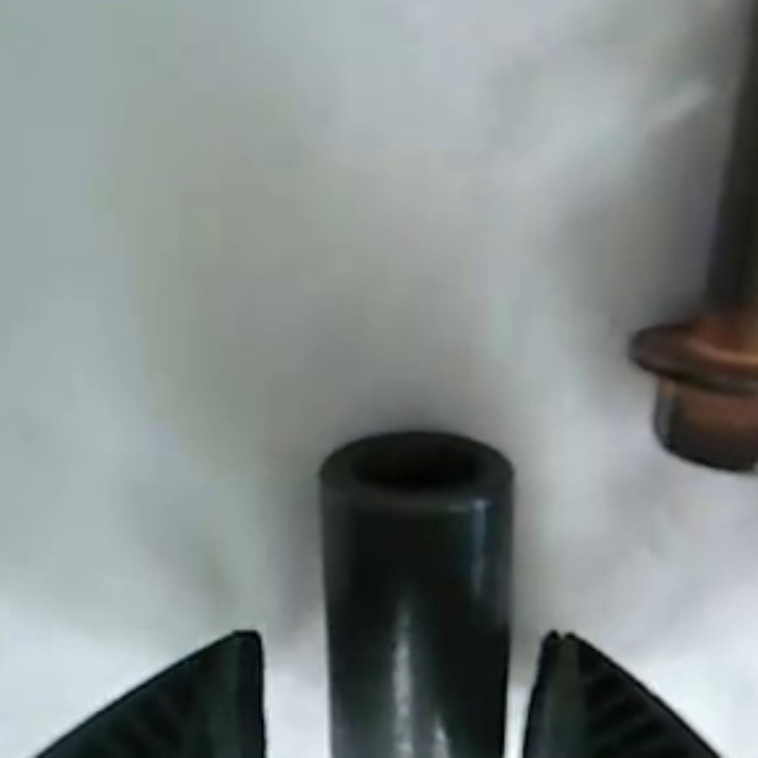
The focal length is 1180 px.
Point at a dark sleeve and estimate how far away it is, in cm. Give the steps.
Pixel: (414, 623)
Opposite edges: (328, 627), (508, 627)
Size in pixels = 508 − 328 = 180 px
Real size ≈ 1.9 cm
Distance = focal length × real size / size in pixels = 1180 × 1.9 / 180 = 12.5 cm
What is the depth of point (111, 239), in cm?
11.9
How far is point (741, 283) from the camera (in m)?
0.106
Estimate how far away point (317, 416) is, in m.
0.126
